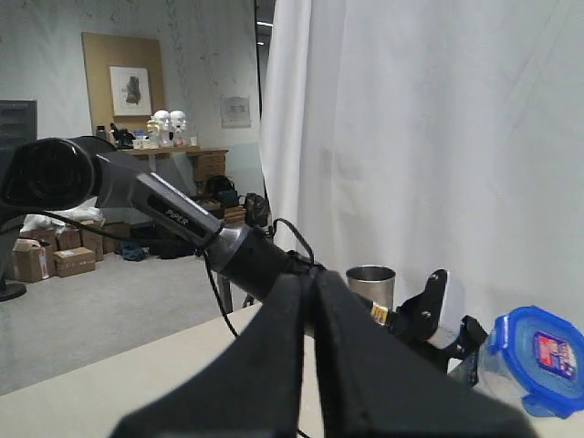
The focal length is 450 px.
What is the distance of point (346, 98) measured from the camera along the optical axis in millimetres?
917

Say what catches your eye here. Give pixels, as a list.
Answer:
- lid (538, 356)

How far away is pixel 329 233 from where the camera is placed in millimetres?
1016

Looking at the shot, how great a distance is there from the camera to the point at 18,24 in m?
3.647

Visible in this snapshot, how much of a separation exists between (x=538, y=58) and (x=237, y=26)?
180.53 inches

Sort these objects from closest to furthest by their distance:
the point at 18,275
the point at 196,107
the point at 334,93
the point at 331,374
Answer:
1. the point at 331,374
2. the point at 334,93
3. the point at 18,275
4. the point at 196,107

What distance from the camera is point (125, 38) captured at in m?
4.147

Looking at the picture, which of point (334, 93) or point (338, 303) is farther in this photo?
point (334, 93)

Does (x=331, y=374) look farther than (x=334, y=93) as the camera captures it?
No

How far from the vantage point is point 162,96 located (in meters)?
4.380

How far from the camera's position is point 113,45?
4.089 m

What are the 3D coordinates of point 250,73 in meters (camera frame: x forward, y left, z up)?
(4.943, 0.441, 1.402)

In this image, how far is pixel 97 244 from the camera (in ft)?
13.870

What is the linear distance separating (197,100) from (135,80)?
0.623 metres

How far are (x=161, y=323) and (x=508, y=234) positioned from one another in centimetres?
252.4

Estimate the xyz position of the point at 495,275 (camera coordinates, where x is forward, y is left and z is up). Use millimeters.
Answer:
(745, -336, -122)

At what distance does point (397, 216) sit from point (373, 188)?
7.5cm

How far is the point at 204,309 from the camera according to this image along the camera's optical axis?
9.919ft
